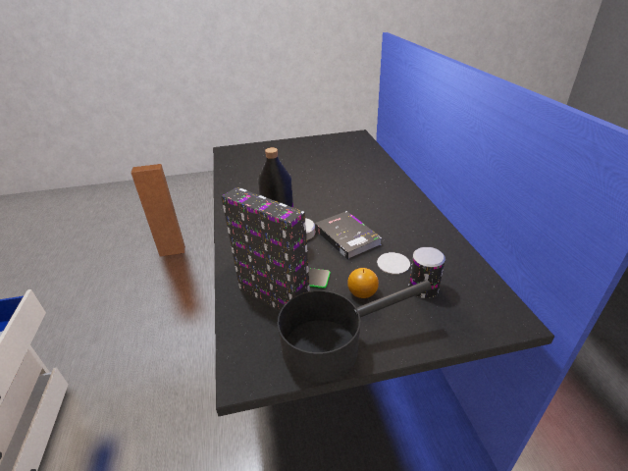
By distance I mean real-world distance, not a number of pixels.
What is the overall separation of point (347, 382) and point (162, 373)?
115.5 centimetres

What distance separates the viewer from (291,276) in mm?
836

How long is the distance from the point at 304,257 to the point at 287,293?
10.4 centimetres

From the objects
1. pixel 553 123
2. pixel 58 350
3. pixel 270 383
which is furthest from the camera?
pixel 58 350

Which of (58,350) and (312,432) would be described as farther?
(58,350)

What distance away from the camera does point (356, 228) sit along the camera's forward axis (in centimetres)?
117.7

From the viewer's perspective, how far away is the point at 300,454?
4.467ft

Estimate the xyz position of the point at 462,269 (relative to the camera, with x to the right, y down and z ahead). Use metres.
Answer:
(0.401, 0.091, 1.048)

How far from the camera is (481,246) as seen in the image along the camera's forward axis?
46.95 inches

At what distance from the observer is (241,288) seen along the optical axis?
3.289 feet

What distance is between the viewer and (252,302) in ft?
3.196

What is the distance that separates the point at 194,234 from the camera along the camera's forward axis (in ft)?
8.160

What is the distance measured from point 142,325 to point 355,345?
1.438 metres

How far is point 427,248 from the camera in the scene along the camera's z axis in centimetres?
94.8

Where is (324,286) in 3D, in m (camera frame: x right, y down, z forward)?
(0.027, 0.130, 1.002)

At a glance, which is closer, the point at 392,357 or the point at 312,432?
the point at 392,357

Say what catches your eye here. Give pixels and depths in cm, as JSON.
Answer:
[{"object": "coaster", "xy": [393, 263], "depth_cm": 107.1}, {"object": "box", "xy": [267, 246], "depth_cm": 83.7}, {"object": "book", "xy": [347, 235], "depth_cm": 115.0}, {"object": "pot", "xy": [328, 331], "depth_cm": 88.7}]

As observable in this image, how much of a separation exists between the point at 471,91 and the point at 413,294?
663 millimetres
